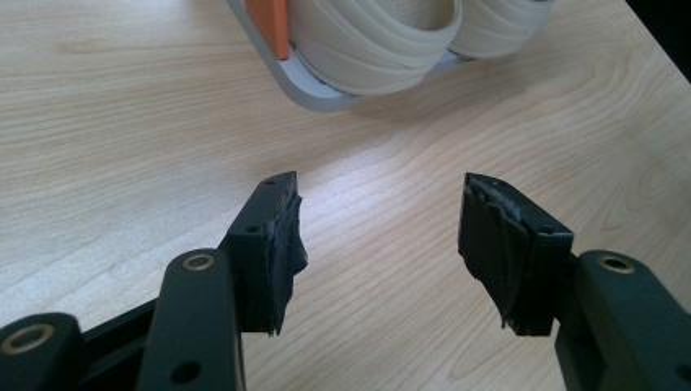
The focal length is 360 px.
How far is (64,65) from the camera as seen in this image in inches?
6.30

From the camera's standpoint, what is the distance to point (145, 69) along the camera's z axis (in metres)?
0.175

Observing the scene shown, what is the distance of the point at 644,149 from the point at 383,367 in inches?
14.02

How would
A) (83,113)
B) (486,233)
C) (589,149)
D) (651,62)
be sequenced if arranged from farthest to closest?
(651,62) → (589,149) → (83,113) → (486,233)

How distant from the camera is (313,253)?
173 millimetres

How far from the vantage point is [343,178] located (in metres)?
0.196

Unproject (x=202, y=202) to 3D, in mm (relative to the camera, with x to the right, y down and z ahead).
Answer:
(-65, 3, 161)

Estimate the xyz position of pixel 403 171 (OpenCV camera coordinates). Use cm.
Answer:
(3.5, -1.4, 21.5)

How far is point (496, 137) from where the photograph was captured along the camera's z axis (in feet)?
0.860

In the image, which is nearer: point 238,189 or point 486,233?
point 486,233

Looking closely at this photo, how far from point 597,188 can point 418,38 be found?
0.220 metres

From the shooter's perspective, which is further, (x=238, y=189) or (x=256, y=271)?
(x=238, y=189)

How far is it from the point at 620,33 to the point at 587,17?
60mm

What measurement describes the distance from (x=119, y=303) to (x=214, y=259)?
9.2 cm

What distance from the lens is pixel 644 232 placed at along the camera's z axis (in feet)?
0.959

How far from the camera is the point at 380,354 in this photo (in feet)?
0.548

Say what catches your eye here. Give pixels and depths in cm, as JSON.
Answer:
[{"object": "wood grain", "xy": [391, 171], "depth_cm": 21.1}, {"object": "table", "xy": [123, 123], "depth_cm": 16.1}]

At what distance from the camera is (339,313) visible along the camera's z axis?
0.167 metres
